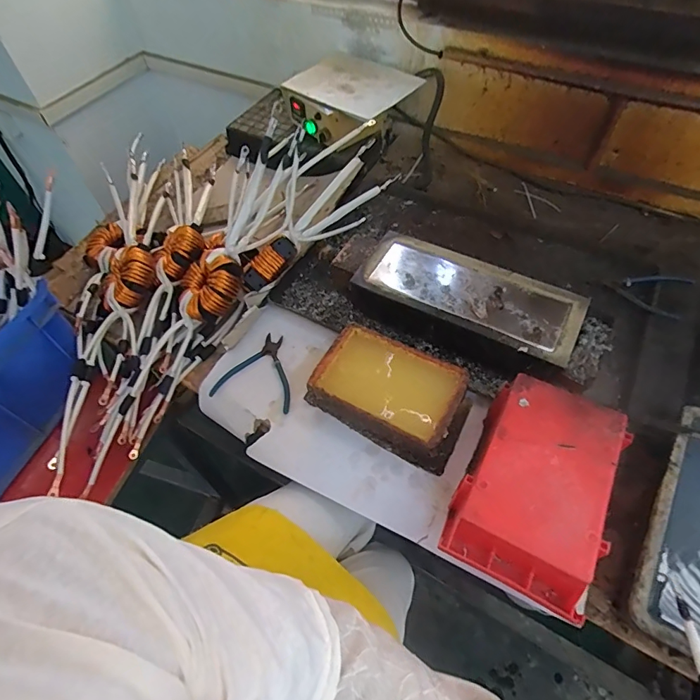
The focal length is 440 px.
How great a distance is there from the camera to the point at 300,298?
0.804m

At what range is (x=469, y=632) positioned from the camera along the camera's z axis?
1.160 meters

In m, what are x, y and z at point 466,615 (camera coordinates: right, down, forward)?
(0.313, 0.713, 1.174)

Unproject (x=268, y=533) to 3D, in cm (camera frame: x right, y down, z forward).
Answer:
(-10.9, 24.6, 58.8)

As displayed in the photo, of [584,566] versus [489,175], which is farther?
[489,175]

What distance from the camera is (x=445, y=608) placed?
119.4 cm

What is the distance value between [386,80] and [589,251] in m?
0.574

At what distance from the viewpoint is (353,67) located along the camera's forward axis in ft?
3.267

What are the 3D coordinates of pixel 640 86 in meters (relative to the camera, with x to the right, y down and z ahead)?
(0.531, -0.482, 0.800)

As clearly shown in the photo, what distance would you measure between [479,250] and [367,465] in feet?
1.551

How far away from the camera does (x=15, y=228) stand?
0.594m

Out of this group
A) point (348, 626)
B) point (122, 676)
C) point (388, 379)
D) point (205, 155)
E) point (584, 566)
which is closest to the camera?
point (122, 676)

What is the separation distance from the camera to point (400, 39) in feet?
3.106

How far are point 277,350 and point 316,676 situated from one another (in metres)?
0.522

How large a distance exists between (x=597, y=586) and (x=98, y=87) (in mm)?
1510

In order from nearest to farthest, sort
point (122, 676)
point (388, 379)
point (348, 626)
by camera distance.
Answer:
1. point (122, 676)
2. point (348, 626)
3. point (388, 379)

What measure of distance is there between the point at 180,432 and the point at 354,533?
864 millimetres

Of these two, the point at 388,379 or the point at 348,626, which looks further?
the point at 388,379

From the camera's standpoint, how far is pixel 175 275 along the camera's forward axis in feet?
2.596

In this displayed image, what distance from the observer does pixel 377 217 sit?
2.972 feet

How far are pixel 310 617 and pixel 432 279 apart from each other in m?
0.537

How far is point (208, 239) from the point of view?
86.8 cm
